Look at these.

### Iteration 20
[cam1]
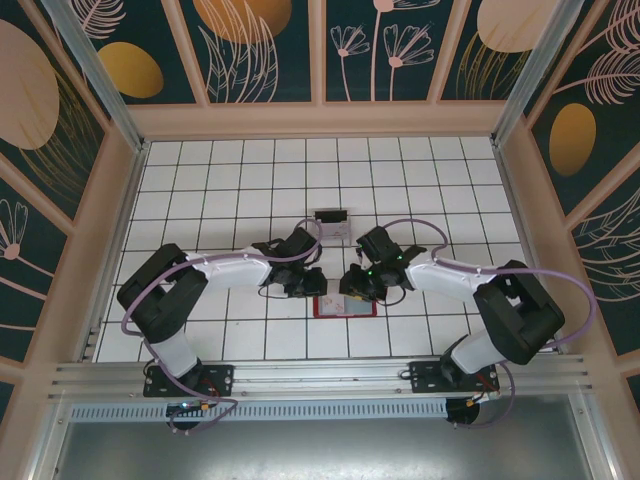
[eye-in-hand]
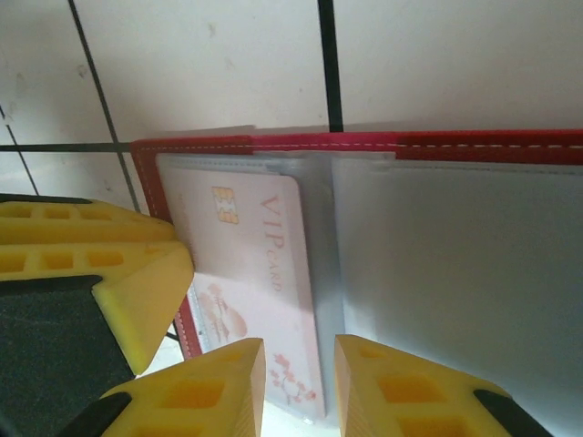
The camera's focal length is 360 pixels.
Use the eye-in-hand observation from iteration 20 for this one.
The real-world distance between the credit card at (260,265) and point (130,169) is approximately 3 inches.

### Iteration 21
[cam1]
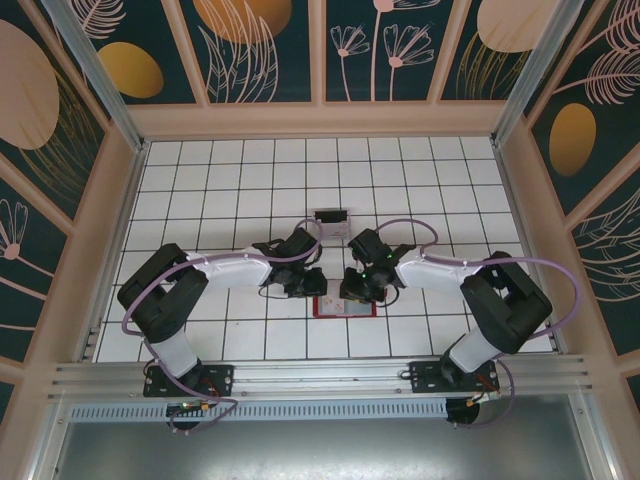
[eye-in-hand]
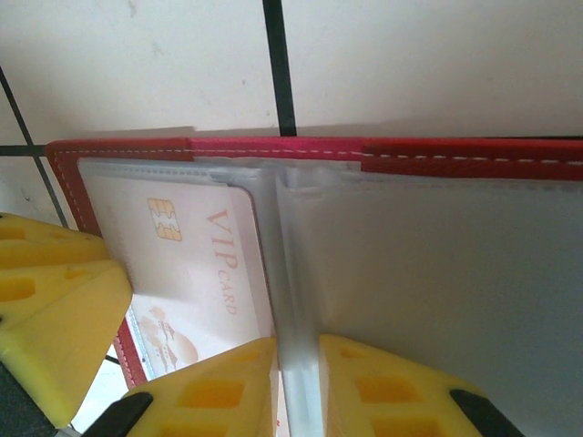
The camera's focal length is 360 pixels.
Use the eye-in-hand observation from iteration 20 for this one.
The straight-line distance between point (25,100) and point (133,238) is 4 inches.
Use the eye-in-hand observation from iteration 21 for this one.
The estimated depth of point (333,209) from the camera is 3 inches.
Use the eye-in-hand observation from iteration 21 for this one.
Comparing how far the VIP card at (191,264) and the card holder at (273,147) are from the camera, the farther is the VIP card.
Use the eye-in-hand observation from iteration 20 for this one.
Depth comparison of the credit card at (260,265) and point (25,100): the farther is point (25,100).
